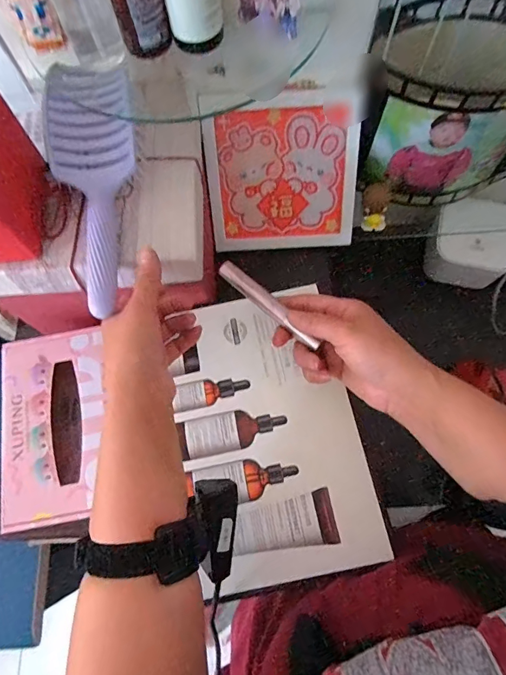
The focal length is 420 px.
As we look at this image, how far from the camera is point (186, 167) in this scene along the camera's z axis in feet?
1.26

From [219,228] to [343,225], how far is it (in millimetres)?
159

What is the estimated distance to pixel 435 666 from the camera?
0.632ft

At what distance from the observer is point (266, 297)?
37.1cm

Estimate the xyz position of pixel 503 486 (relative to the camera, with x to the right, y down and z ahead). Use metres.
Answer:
(0.173, 0.103, 0.288)

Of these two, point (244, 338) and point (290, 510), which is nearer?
point (290, 510)

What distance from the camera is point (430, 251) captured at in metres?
0.68

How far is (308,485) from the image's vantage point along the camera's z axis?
1.242 feet

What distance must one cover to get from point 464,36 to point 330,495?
1.713 feet

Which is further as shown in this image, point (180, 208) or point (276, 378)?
point (276, 378)

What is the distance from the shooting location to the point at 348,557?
1.161 ft

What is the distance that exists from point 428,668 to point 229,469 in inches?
8.75

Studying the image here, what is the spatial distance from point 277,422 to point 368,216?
0.997 ft

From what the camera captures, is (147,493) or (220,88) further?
(220,88)

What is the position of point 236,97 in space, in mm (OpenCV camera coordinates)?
(-18, -262, 456)

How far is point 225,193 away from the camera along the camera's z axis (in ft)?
1.69

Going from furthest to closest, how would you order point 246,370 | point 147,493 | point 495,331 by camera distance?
point 495,331
point 246,370
point 147,493

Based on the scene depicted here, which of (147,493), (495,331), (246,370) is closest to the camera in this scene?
(147,493)

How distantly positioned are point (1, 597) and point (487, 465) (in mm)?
1369

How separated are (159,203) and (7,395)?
0.24 meters

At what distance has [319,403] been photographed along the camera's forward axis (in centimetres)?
40.3

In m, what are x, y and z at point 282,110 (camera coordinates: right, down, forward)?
(0.033, -0.254, 0.467)

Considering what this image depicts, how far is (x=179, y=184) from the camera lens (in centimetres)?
38.0
